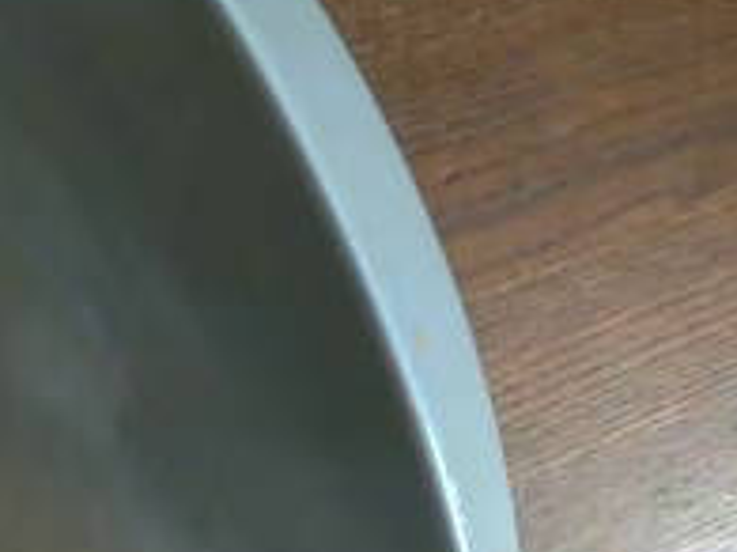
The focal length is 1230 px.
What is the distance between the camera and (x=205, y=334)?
0.402 ft

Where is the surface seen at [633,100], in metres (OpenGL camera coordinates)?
(0.055, 0.037, -0.249)

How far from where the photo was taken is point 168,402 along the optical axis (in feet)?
0.416

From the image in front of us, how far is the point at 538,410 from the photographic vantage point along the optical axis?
242 millimetres

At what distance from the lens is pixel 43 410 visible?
0.134 m

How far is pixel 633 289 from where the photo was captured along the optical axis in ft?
0.814

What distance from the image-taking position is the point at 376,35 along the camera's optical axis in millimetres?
236

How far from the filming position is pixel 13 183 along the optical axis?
126 millimetres

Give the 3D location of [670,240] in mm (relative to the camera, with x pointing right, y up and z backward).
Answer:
(63, 8, -250)

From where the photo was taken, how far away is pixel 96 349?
12.9 cm

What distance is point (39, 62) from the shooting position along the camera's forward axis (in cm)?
12.0

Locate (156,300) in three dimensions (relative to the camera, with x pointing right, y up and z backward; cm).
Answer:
(-2.0, -0.2, -12.4)
